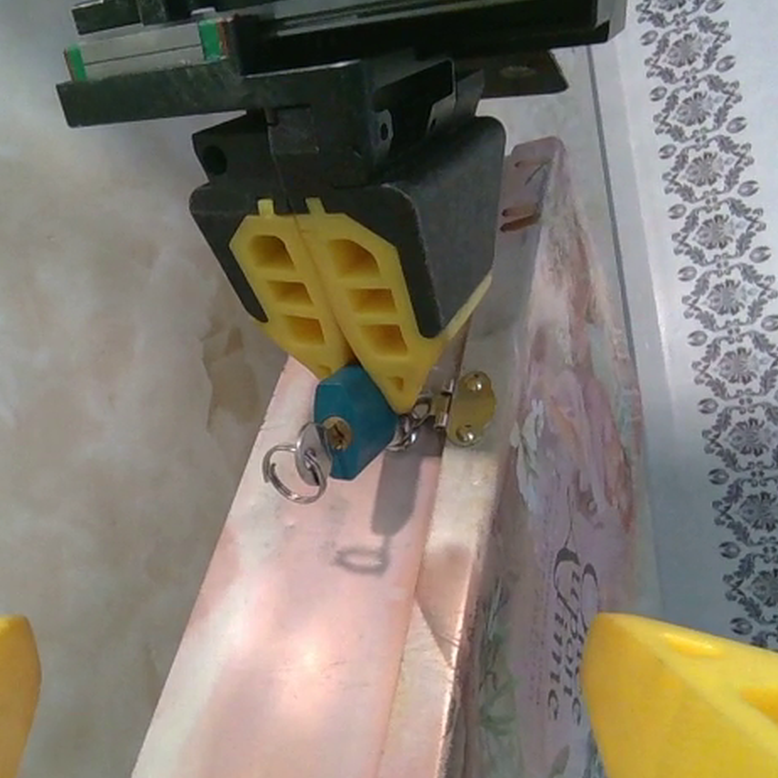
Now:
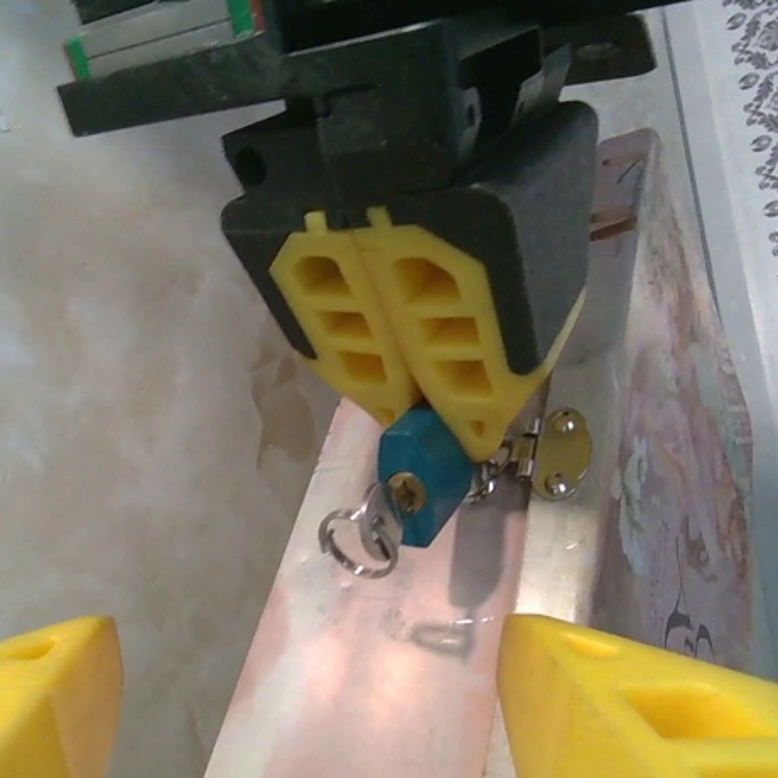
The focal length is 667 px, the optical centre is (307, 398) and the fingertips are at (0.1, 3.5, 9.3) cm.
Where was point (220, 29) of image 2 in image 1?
[193, 52]
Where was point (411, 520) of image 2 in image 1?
[339, 456]
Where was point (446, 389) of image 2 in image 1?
[371, 348]
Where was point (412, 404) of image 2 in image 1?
[345, 362]
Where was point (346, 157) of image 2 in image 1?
[289, 158]
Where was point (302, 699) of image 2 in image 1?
[250, 621]
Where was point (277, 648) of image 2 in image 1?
[228, 581]
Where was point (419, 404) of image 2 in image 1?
[351, 362]
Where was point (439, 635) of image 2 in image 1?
[363, 558]
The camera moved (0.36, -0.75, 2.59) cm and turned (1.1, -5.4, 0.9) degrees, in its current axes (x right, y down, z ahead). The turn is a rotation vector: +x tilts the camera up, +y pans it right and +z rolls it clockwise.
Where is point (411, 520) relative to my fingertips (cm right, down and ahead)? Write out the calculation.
In image 1: (339, 456)
Lens distortion: small
With the camera's turn undone = (339, 456) rotated by (-1.1, 5.4, -0.9) degrees = (404, 469)
Shift in y = 469 - 520 = -51 px
Pixels from centre = 469 - 398 = 71 px
Depth = (focal length * move down - pixels from centre * move ahead) / shift = (667 * (-0.75) - 71 * 2.59) / (-51) = (-500.25 - 183.89) / (-51) = -684.14 / (-51) = 13.4 cm
Right of the camera = (x - centre x) * depth / focal length = (411 - 307) * 13.4 / 667 = 2.1 cm
Down from the camera = (y - centre y) * depth / focal length = (520 - 398) * 13.4 / 667 = 2.5 cm
From the fingertips = (right, down, depth) - fingertips = (2.1, 2.5, 13.4) - (0.1, 3.5, 9.3) = (2.0, -1.0, 4.1) cm
Is that point where the fingertips would close? no
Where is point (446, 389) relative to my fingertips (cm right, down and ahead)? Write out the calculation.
In image 1: (371, 348)
Lens distortion: small
With the camera's turn undone = (371, 348) rotated by (-1.1, 5.4, -0.9) degrees = (434, 359)
Shift in y = 359 - 389 = -30 px
Pixels from centre = 359 - 398 = -39 px
Depth = (focal length * move down - pixels from centre * move ahead) / shift = (667 * (-0.75) - (-39) * 2.59) / (-30) = (-500.25 - (-101.01)) / (-30) = -399.24 / (-30) = 13.3 cm
Right of the camera = (x - centre x) * depth / focal length = (446 - 307) * 13.3 / 667 = 2.8 cm
Down from the camera = (y - centre y) * depth / focal length = (389 - 398) * 13.3 / 667 = -0.2 cm
From the fingertips = (right, down, depth) - fingertips = (2.8, -0.2, 13.3) - (0.1, 3.5, 9.3) = (2.7, -3.7, 4.0) cm
Is that point where the fingertips would close? no
